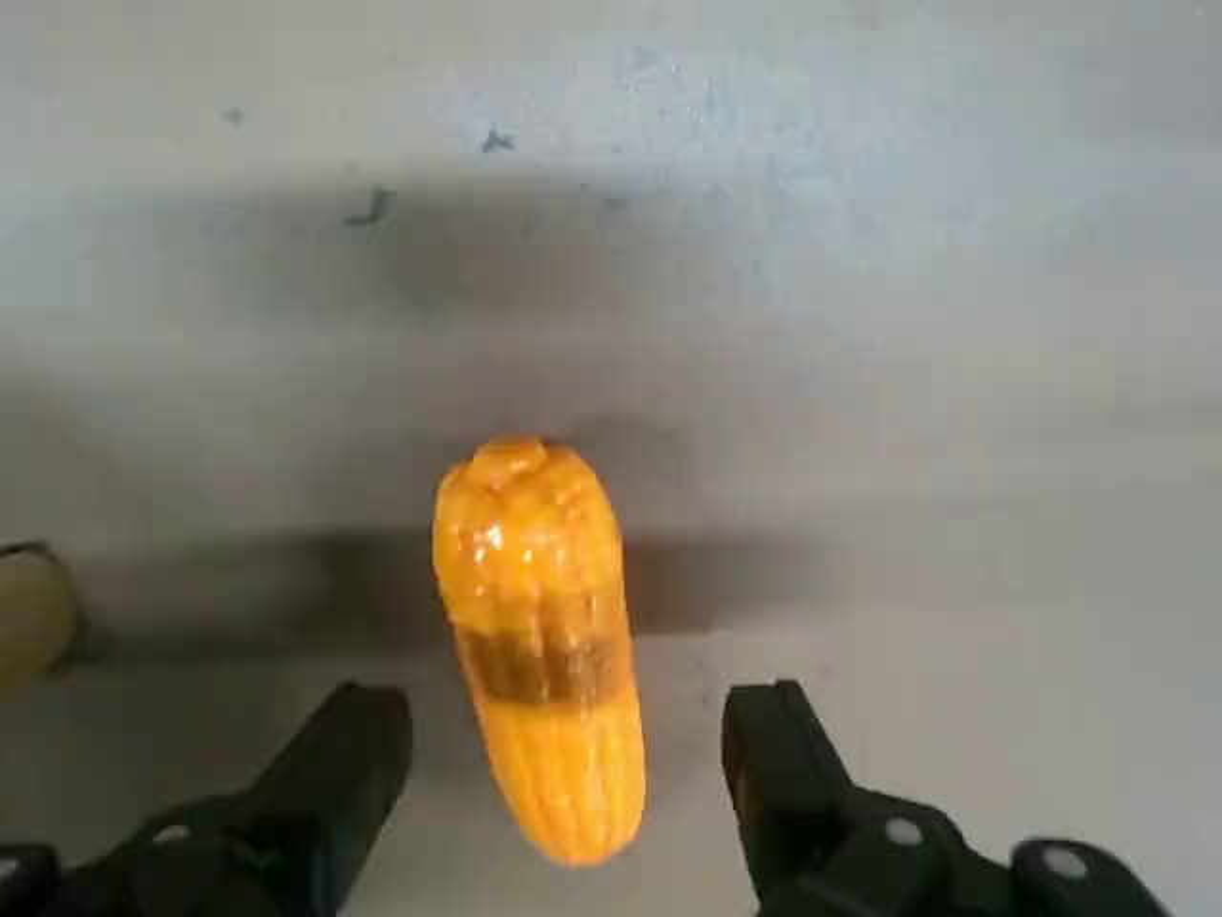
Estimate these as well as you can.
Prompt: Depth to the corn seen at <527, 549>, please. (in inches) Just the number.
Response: 7

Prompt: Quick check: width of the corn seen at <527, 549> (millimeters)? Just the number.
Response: 43

